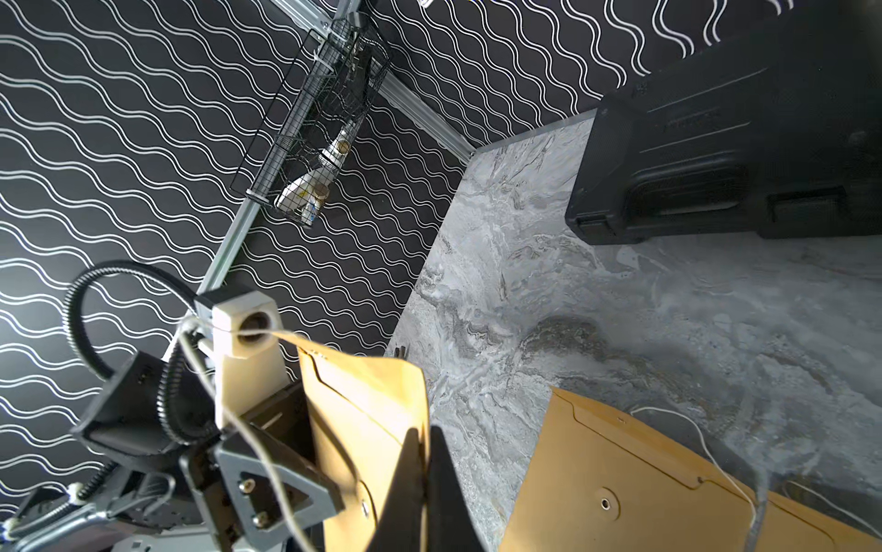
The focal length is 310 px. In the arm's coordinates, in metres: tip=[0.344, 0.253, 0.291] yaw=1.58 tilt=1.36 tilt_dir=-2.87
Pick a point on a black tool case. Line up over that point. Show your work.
Black tool case: pixel (736, 142)
Spot straight below the gripper: (722, 535)
Gap right in the picture ≈ 0.158 m
Gap up in the picture ≈ 0.229 m
Picture right, in the arm's axes = (cos(yaw), sin(yaw)) = (cos(1.58), sin(1.58)) = (-0.009, 1.000)
Picture up, in the arm's axes = (-sin(yaw), cos(yaw)) = (-1.000, -0.009)
Move = gap right × picture right + gap up × picture up = 0.158 × (-0.009, 1.000) + 0.229 × (-1.000, -0.009) = (-0.230, 0.156) m
Goal = tip + move = (0.344, 0.253) + (-0.230, 0.156) = (0.114, 0.409) m
Length of the move = √((-0.230)² + 0.156²) = 0.278 m
Lined up to begin with (within 0.02 m)? 0.278 ≥ 0.02, so no
